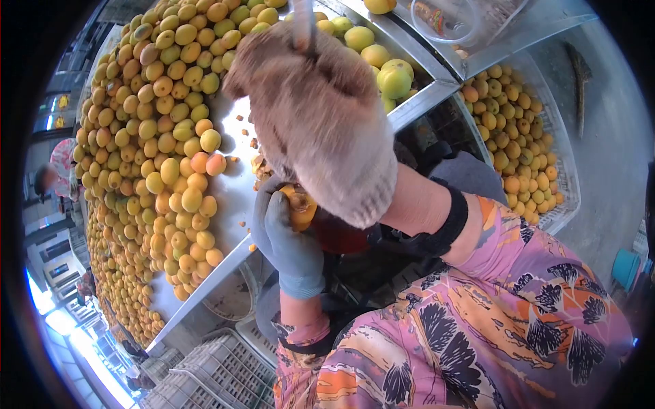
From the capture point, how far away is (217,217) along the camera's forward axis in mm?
369

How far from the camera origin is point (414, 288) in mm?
249

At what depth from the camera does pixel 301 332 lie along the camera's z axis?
0.233 meters

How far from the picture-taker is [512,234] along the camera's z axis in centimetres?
15.0

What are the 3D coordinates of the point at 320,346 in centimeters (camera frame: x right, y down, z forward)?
(-3.1, 19.7, 25.8)

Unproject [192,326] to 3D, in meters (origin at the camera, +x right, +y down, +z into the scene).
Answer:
(-1.184, 0.916, 1.153)

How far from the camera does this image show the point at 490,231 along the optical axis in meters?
0.149

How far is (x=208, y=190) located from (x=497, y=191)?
0.485 metres

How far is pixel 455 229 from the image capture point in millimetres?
146

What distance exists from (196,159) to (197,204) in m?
0.086

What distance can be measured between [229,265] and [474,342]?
0.364 meters

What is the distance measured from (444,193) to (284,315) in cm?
22.8

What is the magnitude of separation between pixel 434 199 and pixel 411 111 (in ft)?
0.488

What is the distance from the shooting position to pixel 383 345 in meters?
0.190

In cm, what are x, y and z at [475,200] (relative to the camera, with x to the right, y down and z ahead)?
(11.9, -0.9, 16.1)

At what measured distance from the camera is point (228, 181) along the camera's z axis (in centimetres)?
34.5

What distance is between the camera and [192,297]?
37.6 centimetres
